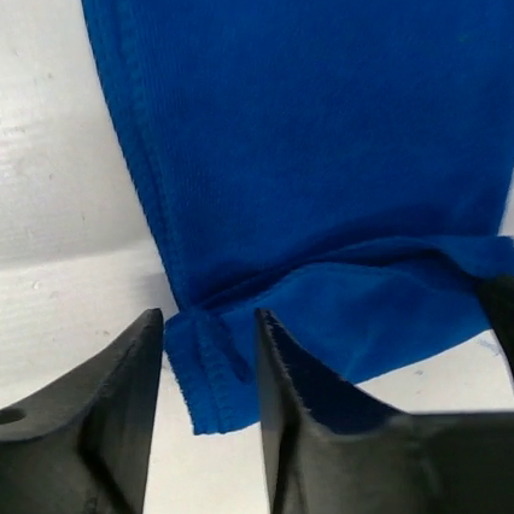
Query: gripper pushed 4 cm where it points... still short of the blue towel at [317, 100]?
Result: yes
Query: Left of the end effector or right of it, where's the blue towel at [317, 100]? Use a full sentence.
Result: To reach the blue towel at [317, 100], the hand has to go right.
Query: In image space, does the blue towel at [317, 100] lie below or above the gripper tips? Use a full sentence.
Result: The blue towel at [317, 100] appears above the gripper tips in the image.
